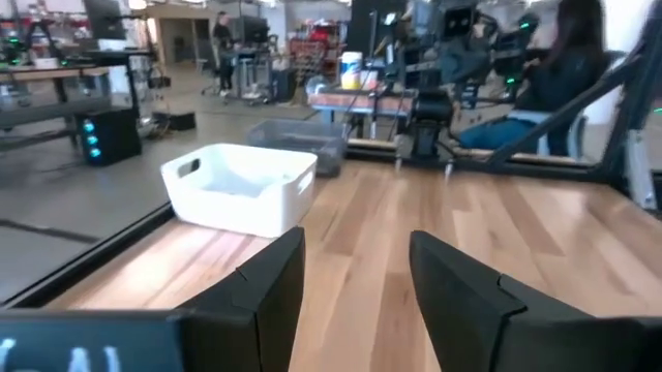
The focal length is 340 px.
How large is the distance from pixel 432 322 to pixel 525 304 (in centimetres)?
3.2

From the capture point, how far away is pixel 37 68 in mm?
2860

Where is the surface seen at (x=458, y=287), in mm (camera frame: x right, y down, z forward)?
(28, 22, 75)

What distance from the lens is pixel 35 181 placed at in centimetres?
275.6

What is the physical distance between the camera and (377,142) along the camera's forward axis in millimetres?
847

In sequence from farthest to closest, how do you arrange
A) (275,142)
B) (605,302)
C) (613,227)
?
(275,142)
(613,227)
(605,302)

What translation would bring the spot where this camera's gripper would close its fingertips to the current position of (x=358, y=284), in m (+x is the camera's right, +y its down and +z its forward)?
(0.017, 0.085, 0.255)

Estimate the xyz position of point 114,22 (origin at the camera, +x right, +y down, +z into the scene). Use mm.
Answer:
(-2424, -1852, 3667)

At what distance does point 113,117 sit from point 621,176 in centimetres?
379.9

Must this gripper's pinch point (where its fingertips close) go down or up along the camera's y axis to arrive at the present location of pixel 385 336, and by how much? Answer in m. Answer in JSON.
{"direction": "down", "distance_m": 0.113}

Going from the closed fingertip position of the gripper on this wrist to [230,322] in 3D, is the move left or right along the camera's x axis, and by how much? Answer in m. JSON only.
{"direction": "left", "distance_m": 0.024}

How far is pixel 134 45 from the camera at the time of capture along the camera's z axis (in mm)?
3940

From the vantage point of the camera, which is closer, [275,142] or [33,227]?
[275,142]

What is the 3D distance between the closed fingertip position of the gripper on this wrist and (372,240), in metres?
0.347

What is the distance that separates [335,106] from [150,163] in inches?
88.15

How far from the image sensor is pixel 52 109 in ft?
10.008

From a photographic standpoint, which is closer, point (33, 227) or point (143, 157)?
point (33, 227)

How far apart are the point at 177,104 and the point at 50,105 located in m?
1.850

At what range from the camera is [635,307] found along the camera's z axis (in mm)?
338

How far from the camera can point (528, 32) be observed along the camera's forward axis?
1.610 feet

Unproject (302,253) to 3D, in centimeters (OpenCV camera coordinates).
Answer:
(-0.8, 1.8, 9.2)

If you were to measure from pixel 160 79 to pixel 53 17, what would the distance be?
1.473 metres

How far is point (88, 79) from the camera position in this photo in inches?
135.68

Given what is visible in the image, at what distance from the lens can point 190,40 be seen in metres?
4.895

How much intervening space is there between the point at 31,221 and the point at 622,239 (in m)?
2.911

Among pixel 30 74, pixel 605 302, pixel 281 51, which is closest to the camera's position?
pixel 605 302

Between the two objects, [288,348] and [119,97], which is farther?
[119,97]
